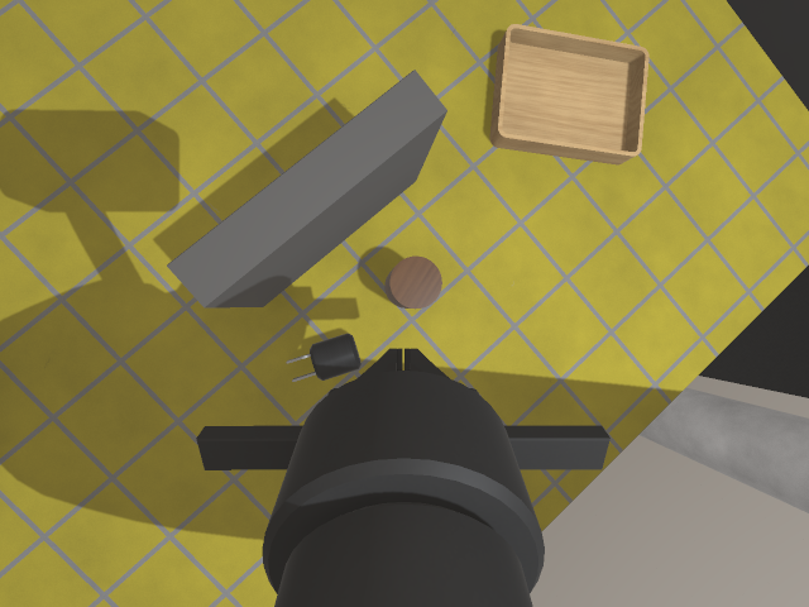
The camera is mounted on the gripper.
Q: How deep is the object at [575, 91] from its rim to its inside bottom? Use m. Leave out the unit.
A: 0.015
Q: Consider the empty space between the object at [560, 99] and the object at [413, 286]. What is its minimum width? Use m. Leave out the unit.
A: 0.108
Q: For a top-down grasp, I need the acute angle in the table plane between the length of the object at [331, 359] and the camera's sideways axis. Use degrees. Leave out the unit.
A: 17
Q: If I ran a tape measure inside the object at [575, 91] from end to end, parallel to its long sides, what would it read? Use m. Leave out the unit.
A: 0.103
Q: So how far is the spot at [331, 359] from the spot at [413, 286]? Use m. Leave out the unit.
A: 0.072
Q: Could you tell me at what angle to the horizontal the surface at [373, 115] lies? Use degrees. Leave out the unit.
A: 0
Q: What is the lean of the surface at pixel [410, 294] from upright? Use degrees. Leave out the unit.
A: 90
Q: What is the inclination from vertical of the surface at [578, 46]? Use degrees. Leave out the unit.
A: 2
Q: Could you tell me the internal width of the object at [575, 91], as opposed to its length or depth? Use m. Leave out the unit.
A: 0.075
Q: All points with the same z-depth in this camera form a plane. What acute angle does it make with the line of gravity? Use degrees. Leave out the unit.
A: 83
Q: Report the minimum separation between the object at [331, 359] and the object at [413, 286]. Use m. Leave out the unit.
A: 0.036
